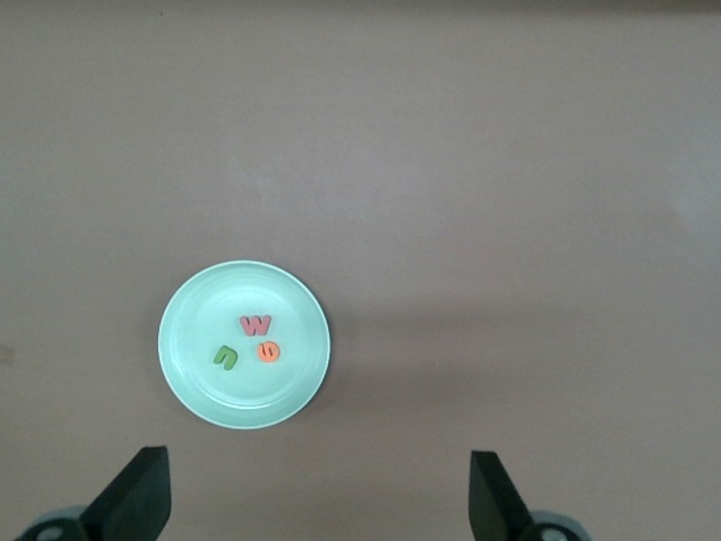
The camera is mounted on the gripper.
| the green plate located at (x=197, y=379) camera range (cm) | 61 |
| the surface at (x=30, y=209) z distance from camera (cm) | 60 |
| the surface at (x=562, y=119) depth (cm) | 61 |
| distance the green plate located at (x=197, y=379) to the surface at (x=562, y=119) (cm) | 54 |
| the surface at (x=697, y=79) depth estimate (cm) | 61 |
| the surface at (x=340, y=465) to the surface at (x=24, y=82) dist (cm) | 59 |
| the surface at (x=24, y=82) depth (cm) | 59 |
